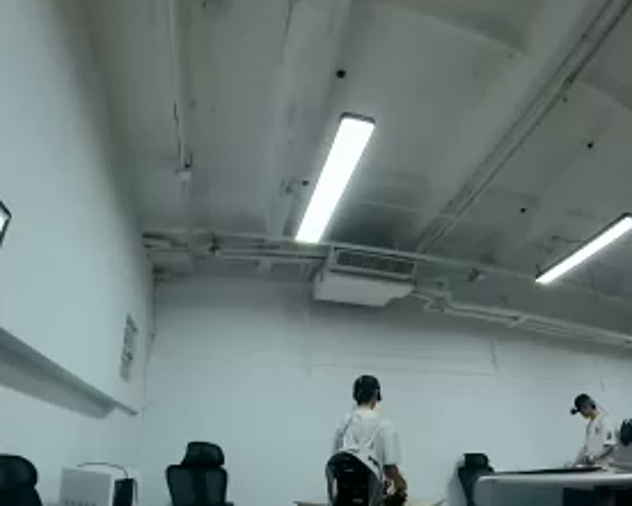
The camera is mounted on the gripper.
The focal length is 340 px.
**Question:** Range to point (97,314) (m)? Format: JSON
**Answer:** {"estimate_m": 1.819}

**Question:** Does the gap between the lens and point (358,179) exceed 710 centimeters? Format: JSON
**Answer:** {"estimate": false}

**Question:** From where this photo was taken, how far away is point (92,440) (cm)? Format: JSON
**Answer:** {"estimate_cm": 186.0}

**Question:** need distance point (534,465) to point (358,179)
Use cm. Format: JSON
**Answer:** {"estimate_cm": 392.6}

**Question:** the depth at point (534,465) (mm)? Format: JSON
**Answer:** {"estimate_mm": 3617}

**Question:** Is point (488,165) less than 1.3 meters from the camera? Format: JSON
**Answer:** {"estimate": false}

